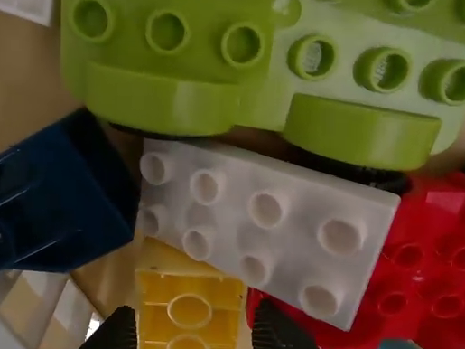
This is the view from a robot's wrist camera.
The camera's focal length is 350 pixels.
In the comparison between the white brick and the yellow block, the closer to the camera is the white brick.
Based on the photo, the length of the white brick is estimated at 2.3 inches.
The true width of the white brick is 1.2 inches.
